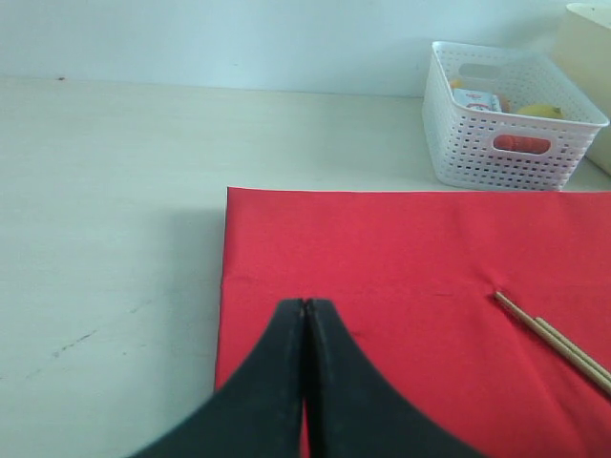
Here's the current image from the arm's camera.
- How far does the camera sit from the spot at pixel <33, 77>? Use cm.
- I'd say 63.4 cm.
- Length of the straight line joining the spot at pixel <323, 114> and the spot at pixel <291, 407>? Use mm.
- It comes to 564 mm.
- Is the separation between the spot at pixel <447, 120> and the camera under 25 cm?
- No.
